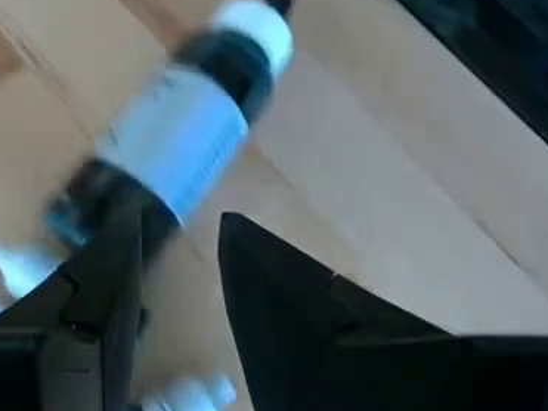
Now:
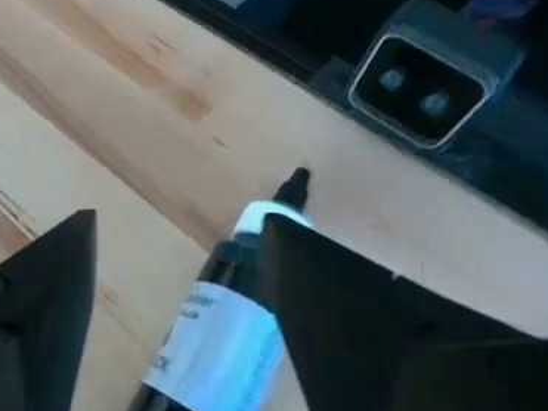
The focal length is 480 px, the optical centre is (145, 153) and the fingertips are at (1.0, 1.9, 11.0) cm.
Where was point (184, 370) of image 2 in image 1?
[138, 145]
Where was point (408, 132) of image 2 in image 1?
out of view
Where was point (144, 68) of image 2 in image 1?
out of view
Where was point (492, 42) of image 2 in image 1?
out of view
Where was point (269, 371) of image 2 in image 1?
[223, 161]
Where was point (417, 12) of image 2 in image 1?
out of view
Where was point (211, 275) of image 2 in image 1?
[178, 61]
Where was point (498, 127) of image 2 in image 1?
out of view
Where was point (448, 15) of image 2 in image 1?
out of view
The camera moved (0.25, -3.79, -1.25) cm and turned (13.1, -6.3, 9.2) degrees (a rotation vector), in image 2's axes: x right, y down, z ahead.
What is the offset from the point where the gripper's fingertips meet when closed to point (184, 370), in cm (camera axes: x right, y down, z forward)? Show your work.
Match in image 1: (138, 145)
Lens distortion: small
With the camera's turn undone = (138, 145) rotated by (-13.1, 6.3, -9.2) degrees = (199, 253)
Disparity in y = 253 - 370 = -117 px
Pixels from centre = 253 - 153 = 100 px
Depth = (focal length * move down - pixels from centre * move ahead) / disparity = (480 * (-3.79) - 100 * (-1.25)) / (-117) = (-1819.2 - (-125)) / (-117) = -1694.2 / (-117) = 14.5 cm
Right of the camera = (x - centre x) * depth / focal length = (184 - 145) * 14.5 / 480 = 1.2 cm
Down from the camera = (y - centre y) * depth / focal length = (370 - 153) * 14.5 / 480 = 6.6 cm
Offset = (right, down, depth) - fingertips = (1.2, 6.6, 14.5) - (1.0, 1.9, 11.0) = (0.2, 4.7, 3.5) cm
Between the fingers? no
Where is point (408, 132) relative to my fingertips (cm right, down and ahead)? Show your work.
Match in image 1: out of view, so can't triangulate
Depth: about 20.4 cm
Right of the camera = (x - centre x) * depth / focal length = (408 - 145) * 20.4 / 480 = 11.2 cm
Down from the camera = (y - centre y) * depth / focal length = (132 - 153) * 20.4 / 480 = -0.9 cm
Offset = (right, down, depth) - fingertips = (11.2, -0.9, 20.4) - (1.0, 1.9, 11.0) = (10.2, -2.8, 9.4) cm
Between the fingers? no
